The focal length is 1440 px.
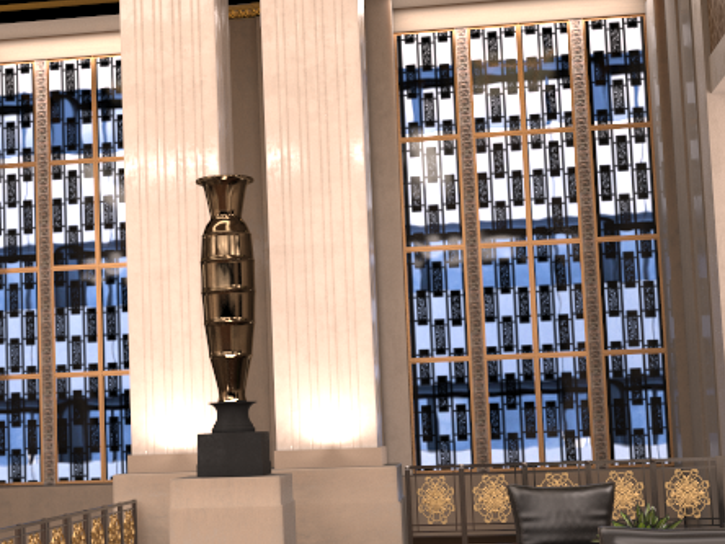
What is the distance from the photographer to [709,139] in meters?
14.8

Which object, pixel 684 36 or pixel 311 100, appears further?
pixel 684 36

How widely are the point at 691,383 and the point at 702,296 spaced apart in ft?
4.11

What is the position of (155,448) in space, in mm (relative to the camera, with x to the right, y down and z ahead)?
(-1455, 1244, 10038)

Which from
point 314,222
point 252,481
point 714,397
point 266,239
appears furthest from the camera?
point 266,239

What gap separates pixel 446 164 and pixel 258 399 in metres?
3.65

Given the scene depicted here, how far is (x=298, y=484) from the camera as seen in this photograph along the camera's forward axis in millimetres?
9674

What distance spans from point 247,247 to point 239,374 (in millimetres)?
782

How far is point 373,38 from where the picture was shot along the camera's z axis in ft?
56.5

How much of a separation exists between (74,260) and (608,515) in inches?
408

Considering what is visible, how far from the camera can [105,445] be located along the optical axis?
1746 cm

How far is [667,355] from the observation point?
56.3 ft

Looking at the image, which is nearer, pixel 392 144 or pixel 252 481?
pixel 252 481

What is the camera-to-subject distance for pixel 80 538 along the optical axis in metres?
8.21

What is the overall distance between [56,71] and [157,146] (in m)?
8.27

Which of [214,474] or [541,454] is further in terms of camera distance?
[541,454]

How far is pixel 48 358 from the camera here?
17.6 metres

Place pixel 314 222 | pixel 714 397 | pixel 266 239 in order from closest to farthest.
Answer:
pixel 314 222 < pixel 714 397 < pixel 266 239

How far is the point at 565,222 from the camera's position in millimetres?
17405

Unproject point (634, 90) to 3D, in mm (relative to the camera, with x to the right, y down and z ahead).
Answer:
(3204, -2149, 17534)

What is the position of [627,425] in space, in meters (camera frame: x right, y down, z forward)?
(3.07, 1.79, 17.10)

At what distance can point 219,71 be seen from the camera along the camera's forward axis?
10449 millimetres

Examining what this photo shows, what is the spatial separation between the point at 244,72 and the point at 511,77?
10.6 ft
